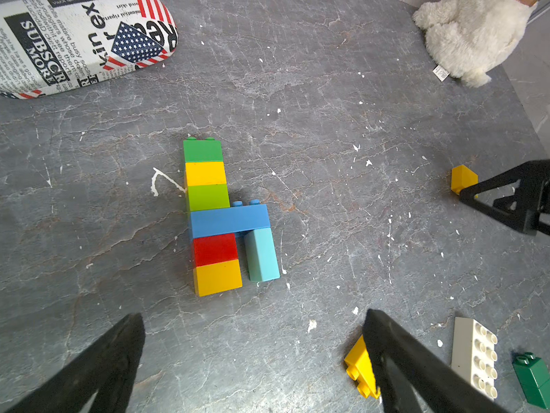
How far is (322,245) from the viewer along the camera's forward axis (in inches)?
9.70

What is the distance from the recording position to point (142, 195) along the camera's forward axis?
18.7cm

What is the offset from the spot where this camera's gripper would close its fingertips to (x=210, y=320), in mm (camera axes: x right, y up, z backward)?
(-43, -39, -88)

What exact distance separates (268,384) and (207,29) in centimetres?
34.9

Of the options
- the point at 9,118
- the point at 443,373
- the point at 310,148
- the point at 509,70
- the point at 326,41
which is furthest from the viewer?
the point at 509,70

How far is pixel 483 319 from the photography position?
312 mm

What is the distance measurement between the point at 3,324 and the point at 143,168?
13.0 cm

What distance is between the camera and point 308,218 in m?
0.25

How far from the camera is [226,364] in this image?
0.18 meters

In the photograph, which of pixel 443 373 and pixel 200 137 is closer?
pixel 443 373

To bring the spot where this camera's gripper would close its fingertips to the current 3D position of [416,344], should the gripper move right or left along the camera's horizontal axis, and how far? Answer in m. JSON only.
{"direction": "right", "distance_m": 0.053}

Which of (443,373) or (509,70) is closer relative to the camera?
(443,373)

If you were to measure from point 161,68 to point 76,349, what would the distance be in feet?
0.78

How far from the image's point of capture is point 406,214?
12.17 inches

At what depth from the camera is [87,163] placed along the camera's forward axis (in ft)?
0.57

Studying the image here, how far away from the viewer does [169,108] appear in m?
0.22

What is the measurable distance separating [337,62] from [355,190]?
18.8cm

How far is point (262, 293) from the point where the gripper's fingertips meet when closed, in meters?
0.11

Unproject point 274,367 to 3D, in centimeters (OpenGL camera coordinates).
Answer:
(-0.2, -12.4, -19.6)

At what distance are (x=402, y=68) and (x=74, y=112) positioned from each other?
0.47 m

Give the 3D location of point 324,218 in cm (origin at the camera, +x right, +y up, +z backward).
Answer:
(5.2, -1.1, -25.7)

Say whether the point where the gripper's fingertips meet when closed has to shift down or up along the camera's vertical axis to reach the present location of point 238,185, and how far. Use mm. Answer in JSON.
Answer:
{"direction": "up", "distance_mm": 67}

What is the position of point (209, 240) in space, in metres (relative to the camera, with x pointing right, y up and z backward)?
(-0.050, -0.023, -0.170)

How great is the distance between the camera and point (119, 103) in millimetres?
198

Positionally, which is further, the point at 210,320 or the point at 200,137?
the point at 200,137

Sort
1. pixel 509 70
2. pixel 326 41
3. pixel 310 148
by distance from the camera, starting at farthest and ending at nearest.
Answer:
pixel 509 70 → pixel 326 41 → pixel 310 148

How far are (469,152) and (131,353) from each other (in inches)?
20.42
